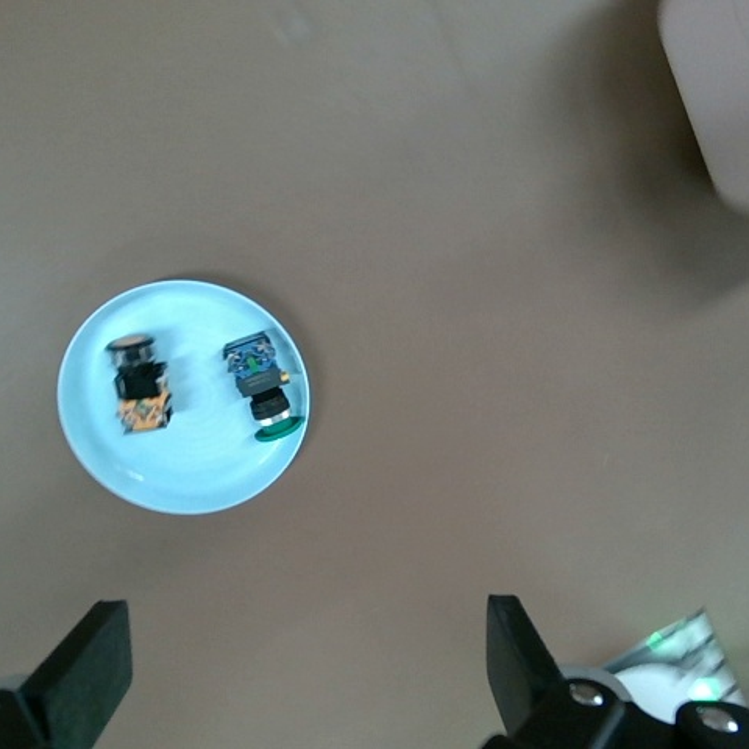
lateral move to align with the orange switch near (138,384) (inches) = left: 5.6
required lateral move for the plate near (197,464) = left
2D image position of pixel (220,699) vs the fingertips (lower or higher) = lower
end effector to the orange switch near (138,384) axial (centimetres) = 27.7
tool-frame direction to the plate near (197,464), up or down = down
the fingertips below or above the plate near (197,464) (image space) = below
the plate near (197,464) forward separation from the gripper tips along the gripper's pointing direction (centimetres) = 32.2
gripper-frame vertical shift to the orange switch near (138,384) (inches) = up: 1.4
